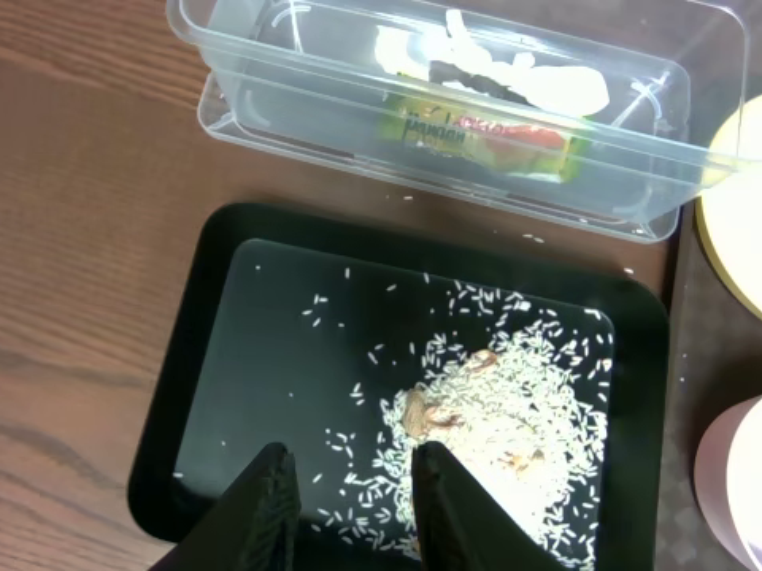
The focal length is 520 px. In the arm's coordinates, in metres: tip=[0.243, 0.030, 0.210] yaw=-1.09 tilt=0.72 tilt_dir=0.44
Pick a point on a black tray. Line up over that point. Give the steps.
Black tray: pixel (275, 367)
Where the gripper would land: (332, 438)
Gap right in the image ≈ -0.036 m
Gap up in the image ≈ 0.041 m
Image right, in the arm's axes = (cos(yaw), sin(yaw)) = (cos(-1.09), sin(-1.09)) = (0.462, -0.887)
Image up, in the arm's axes = (-sin(yaw), cos(yaw)) = (0.887, 0.462)
Move = gap right × image right + gap up × image up = -0.036 × (0.462, -0.887) + 0.041 × (0.887, 0.462) = (0.020, 0.051) m
Target = tip + move = (0.243, 0.030) + (0.020, 0.051) = (0.263, 0.081) m
Distance to move = √(0.020² + 0.051²) = 0.055 m
Lined up to begin with (within 0.02 m)? 0.055 ≥ 0.02, so no
